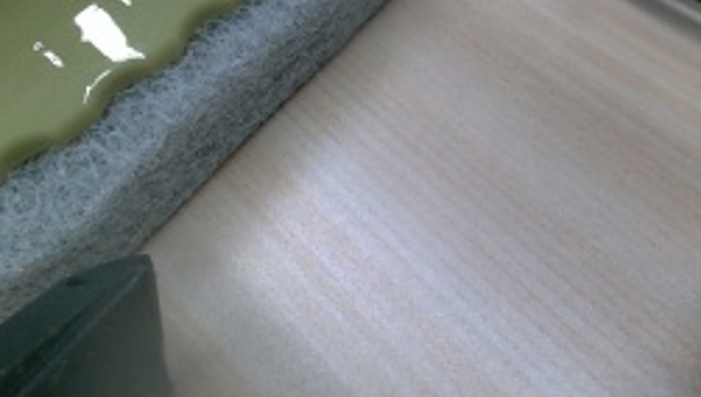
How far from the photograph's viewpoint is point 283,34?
107 mm

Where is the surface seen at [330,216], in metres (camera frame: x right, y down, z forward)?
(-0.003, 0.003, 0.109)

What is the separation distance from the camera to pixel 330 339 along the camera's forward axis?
0.098 m

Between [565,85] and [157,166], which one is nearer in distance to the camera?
[157,166]

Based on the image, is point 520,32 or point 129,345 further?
point 520,32

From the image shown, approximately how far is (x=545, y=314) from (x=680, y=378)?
0.023 metres

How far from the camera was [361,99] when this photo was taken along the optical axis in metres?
0.121

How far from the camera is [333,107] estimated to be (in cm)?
12.1

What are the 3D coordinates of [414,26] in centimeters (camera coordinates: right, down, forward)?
(1.4, -3.6, 12.9)

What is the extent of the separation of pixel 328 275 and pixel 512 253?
32 mm

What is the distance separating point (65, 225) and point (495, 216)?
0.068m

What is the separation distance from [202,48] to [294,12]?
0.056 feet

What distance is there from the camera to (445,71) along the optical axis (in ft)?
0.401

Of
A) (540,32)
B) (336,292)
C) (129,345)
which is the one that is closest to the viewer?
(129,345)

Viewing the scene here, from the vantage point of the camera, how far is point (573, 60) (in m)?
0.121

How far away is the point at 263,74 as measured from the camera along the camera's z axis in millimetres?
107

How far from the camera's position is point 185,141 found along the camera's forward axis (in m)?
0.099

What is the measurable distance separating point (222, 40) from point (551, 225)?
6.4cm

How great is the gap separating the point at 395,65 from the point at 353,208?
0.109ft

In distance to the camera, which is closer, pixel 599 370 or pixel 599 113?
pixel 599 370

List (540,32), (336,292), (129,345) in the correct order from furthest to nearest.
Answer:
(540,32) > (336,292) > (129,345)

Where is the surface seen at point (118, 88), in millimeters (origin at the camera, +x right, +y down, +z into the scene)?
(-35, -16, 96)

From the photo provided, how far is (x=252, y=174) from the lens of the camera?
115 millimetres
